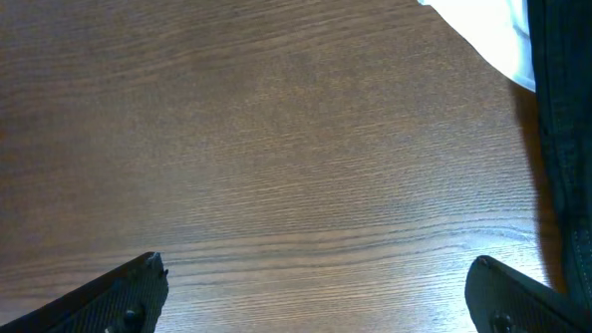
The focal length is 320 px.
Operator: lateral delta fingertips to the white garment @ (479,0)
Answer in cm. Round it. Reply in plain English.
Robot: 11 cm to the right, roughly.
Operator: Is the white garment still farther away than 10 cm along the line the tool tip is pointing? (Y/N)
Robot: Y.
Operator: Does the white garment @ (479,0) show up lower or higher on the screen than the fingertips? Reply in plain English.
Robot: In the photo, the white garment @ (479,0) appears higher than the fingertips.
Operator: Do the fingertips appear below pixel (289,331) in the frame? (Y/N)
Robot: N.
